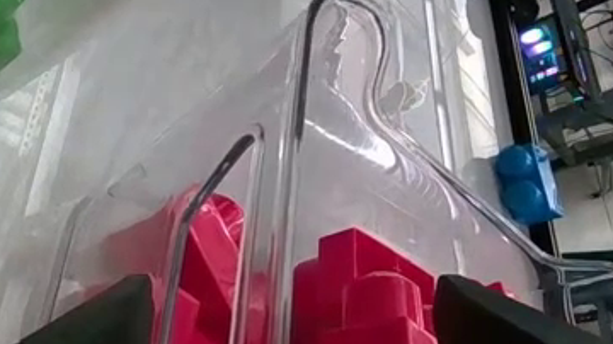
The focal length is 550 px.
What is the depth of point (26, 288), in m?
0.167
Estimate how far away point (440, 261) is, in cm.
37.3
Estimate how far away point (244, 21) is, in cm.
29.1
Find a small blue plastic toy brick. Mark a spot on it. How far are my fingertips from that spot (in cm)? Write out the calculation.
Where the fingertips would meet: at (296, 310), depth: about 10.9 cm
Small blue plastic toy brick: at (525, 174), depth: about 47.9 cm
Ahead = object depth - fingertip depth = 47.9 - 10.9 = 37.0 cm
Right of the fingertips: about 23.6 cm
Down from the fingertips: about -5.5 cm
Distance = sqrt(ahead^2 + right^2 + down^2) = sqrt(37.0^2 + 23.6^2 + (-5.5)^2) = 44.2 cm
